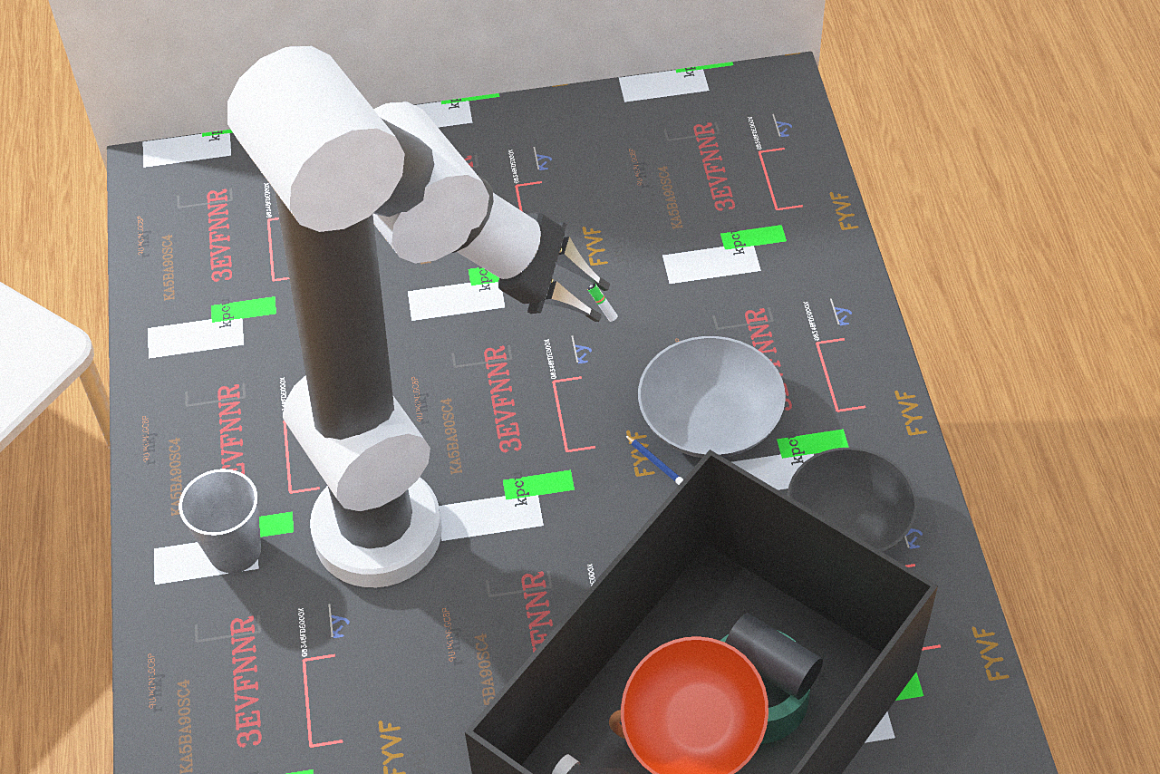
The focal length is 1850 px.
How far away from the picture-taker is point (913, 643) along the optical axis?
1774 mm

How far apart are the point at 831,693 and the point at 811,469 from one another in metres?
0.249

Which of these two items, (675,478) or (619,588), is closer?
(619,588)

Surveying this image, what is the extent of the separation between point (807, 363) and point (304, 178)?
32.05 inches

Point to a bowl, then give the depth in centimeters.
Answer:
(858, 494), 198.3 centimeters

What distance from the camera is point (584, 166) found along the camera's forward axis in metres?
2.288

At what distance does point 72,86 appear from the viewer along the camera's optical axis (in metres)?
3.651

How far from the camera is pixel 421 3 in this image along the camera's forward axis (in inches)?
87.78

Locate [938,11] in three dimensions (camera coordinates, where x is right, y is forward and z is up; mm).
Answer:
(718, 3707, 753)

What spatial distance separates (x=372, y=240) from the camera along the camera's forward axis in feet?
5.238

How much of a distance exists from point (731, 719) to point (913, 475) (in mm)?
414

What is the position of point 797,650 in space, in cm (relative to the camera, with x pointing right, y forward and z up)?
(20.8, 177.3, -25.2)

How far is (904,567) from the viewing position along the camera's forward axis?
1.739 meters

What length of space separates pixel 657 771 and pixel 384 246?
800 millimetres

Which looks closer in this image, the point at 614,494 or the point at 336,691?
the point at 336,691

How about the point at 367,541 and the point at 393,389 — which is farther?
the point at 393,389

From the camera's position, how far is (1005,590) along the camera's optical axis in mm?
2916

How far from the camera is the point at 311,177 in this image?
1.454 meters
